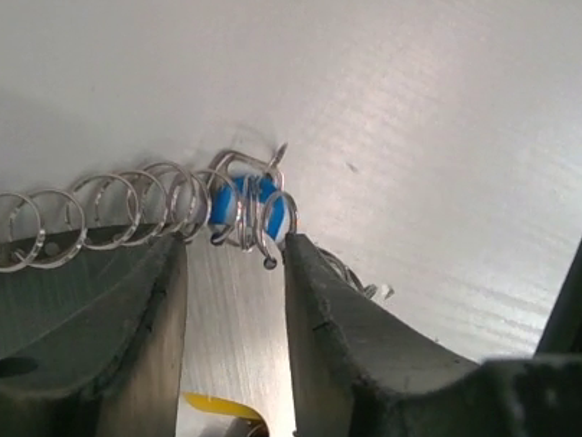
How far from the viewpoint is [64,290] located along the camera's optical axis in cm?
18.4

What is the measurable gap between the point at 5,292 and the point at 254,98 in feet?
0.312

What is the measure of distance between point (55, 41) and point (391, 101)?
10.9 cm

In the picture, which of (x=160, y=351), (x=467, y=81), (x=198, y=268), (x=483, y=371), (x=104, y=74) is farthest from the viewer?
(x=467, y=81)

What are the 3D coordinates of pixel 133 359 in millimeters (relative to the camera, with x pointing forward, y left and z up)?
(76, 19, -17)

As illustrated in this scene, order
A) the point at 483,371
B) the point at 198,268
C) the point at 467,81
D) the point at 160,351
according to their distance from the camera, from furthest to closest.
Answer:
the point at 467,81
the point at 198,268
the point at 160,351
the point at 483,371

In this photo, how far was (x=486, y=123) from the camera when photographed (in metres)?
0.224

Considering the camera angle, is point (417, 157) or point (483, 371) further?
point (417, 157)

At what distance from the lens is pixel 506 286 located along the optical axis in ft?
0.787

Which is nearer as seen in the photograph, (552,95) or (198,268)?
(198,268)

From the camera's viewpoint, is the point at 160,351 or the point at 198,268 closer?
the point at 160,351

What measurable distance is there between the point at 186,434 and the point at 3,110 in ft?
0.384

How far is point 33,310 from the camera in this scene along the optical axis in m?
0.182

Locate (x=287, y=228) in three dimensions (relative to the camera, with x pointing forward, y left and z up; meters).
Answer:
(0.205, 0.002, -0.003)

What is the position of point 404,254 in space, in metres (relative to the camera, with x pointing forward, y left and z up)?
(0.222, -0.039, -0.012)

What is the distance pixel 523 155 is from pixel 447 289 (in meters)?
0.056

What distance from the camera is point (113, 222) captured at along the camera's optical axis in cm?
18.5

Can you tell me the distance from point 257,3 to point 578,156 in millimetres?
136

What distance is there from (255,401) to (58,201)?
0.093 meters

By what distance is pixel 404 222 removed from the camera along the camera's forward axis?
0.722 feet

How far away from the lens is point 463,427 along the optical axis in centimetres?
4.1

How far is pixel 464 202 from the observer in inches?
8.94

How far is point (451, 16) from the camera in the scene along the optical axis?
0.213 metres
